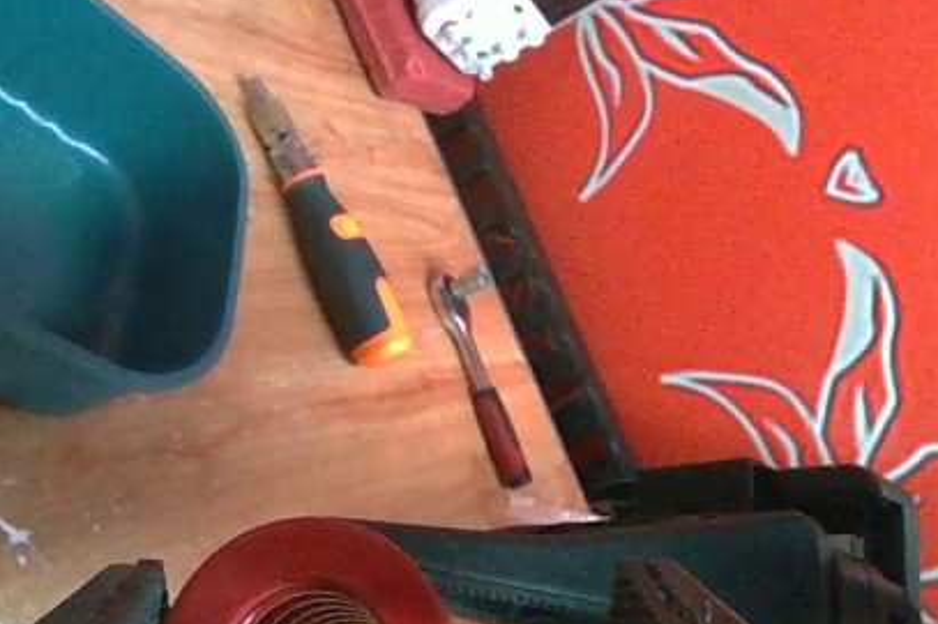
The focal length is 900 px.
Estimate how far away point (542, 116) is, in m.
0.781
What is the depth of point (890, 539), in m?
0.151
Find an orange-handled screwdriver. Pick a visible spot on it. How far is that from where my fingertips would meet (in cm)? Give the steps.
Where the fingertips would meet: pixel (388, 602), depth ~ 9.5 cm
Orange-handled screwdriver: pixel (349, 277), depth ~ 49.7 cm
Forward = object depth - fingertip depth = 49.7 - 9.5 = 40.2 cm
Right of the fingertips ~ -1.9 cm
Down from the fingertips ~ -3.9 cm
Total distance = sqrt(forward**2 + right**2 + down**2) = sqrt(40.2**2 + (-1.9)**2 + (-3.9)**2) = 40.4 cm
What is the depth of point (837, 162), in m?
0.650
